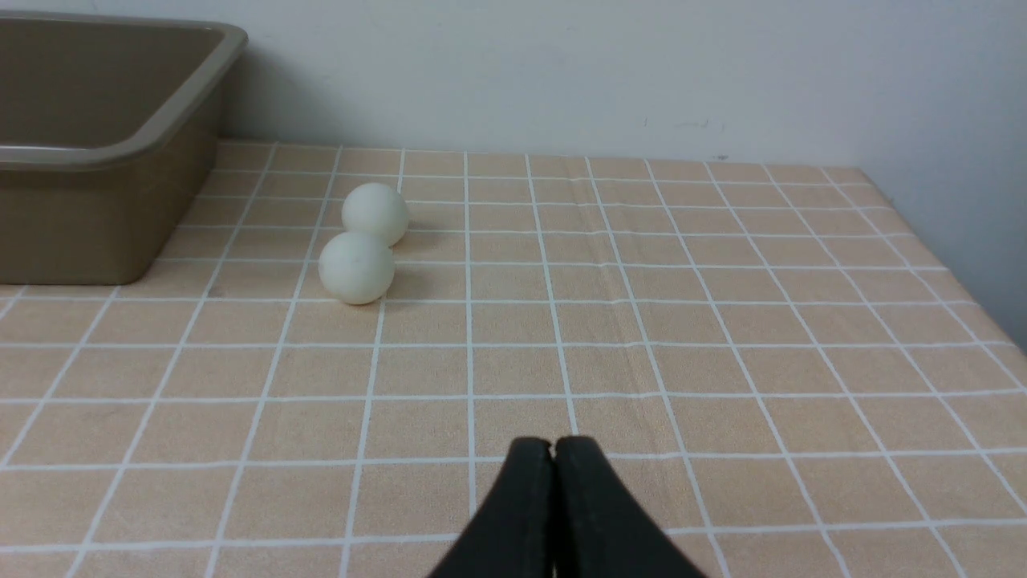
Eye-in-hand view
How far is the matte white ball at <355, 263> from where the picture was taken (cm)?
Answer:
38.0
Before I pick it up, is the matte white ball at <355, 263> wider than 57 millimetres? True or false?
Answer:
False.
